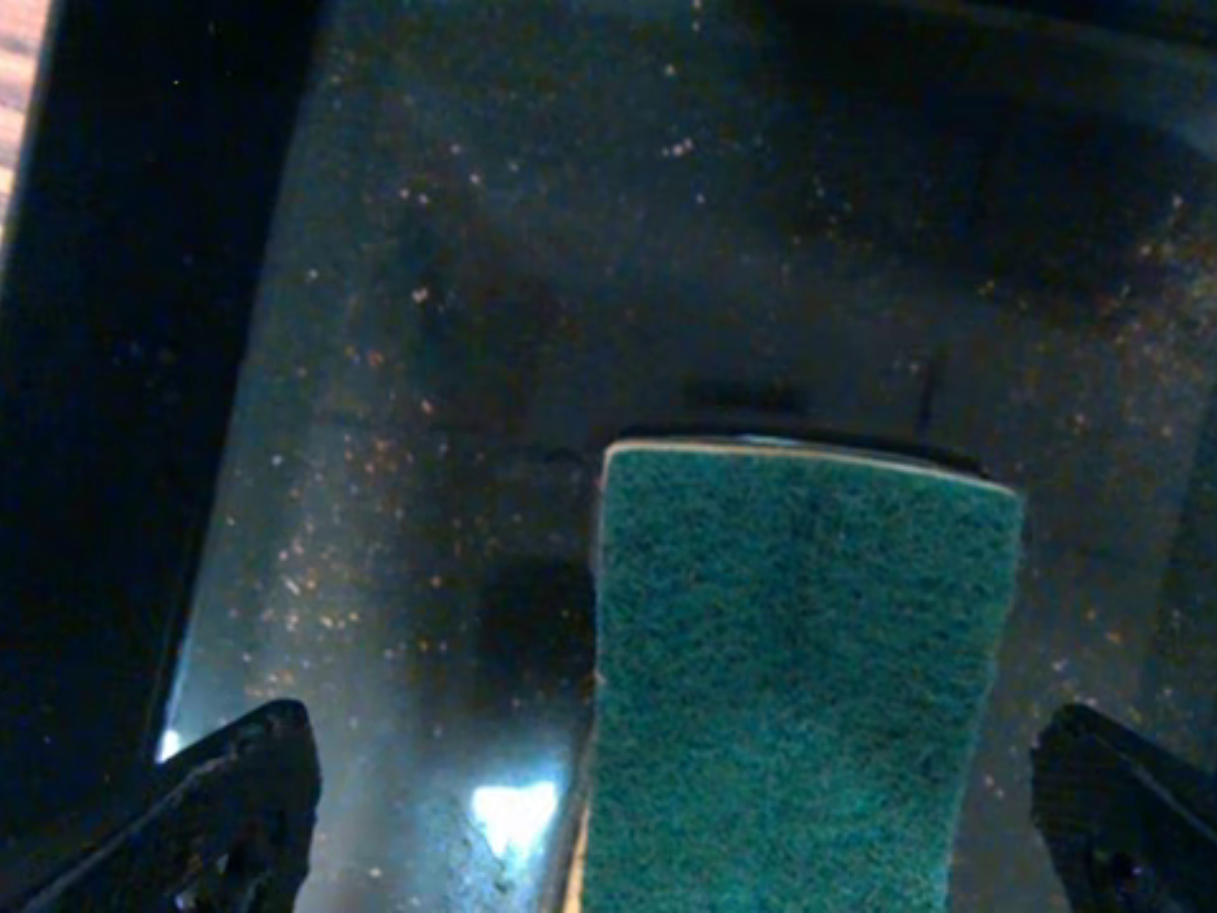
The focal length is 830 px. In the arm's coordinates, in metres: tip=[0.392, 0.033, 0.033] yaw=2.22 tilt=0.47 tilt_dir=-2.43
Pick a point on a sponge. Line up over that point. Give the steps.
Sponge: pixel (794, 663)
Going straight down, the gripper lands at: (670, 718)
Error right in the picture ≈ 0.016 m
Error up in the picture ≈ 0.008 m
Picture right, in the arm's axes = (cos(yaw), sin(yaw)) = (cos(2.22), sin(2.22)) = (-0.605, 0.797)
Picture up, in the arm's axes = (-sin(yaw), cos(yaw)) = (-0.797, -0.605)
Move = error right · picture right + error up · picture up = 0.016 · (-0.605, 0.797) + 0.008 · (-0.797, -0.605) = (-0.016, 0.008) m
Target = tip + move = (0.392, 0.033) + (-0.016, 0.008) = (0.376, 0.041) m
Length of the move = √((-0.016)² + 0.008²) = 0.018 m
Lined up already (within 0.02 m)? 0.018 < 0.02, so yes
